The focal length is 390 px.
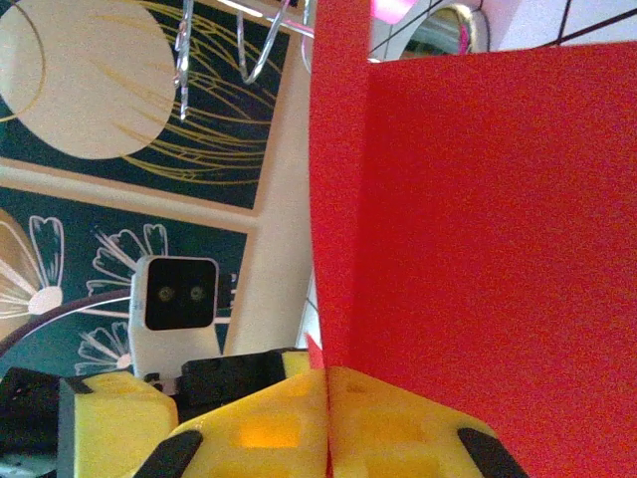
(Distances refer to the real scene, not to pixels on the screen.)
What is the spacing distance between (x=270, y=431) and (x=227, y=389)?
170 millimetres

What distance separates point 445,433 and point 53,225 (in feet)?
2.310

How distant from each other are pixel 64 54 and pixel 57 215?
9.53 inches

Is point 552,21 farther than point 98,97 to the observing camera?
No

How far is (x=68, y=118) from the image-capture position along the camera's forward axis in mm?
595

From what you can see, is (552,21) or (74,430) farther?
(552,21)

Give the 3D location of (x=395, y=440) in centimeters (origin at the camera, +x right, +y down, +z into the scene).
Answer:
(1.2, 3.1, 6.2)

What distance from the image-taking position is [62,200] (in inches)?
23.99

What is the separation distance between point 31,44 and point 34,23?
29 millimetres

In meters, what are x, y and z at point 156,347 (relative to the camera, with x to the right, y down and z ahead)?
(-0.092, 0.059, 0.222)

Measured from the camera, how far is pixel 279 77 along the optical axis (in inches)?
26.15

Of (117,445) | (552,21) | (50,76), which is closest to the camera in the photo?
(117,445)

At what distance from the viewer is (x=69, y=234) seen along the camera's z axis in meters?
0.618

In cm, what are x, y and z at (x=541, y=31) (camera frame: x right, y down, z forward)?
(15.8, -14.9, 27.4)

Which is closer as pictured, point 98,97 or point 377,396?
point 377,396

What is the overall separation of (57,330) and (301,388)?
0.700 m

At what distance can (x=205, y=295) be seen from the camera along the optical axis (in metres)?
0.236

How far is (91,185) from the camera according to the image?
0.616 metres

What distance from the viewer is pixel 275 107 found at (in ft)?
2.199

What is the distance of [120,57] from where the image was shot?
60.0cm

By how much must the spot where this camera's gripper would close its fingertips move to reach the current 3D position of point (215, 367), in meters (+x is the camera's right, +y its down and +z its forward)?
(-0.062, 0.038, 0.134)

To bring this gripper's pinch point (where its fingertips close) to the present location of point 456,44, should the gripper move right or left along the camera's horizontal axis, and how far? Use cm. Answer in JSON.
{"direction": "right", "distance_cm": 11.9}

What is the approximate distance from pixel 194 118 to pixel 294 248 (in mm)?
276

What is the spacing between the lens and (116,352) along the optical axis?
65.7 centimetres

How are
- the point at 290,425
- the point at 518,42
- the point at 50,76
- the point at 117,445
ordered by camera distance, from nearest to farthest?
the point at 290,425, the point at 117,445, the point at 518,42, the point at 50,76

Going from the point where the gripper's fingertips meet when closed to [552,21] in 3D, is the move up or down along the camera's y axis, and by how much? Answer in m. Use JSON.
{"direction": "up", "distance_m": 0.186}

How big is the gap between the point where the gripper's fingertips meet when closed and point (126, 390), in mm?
90
